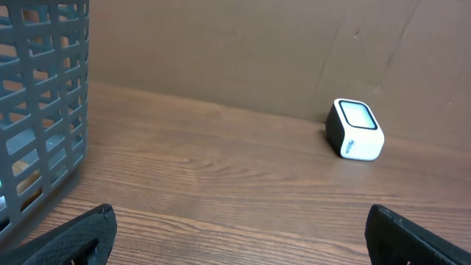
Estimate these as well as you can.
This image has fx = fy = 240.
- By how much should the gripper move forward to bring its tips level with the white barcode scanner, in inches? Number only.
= 13.9
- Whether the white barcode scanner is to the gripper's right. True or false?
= True.
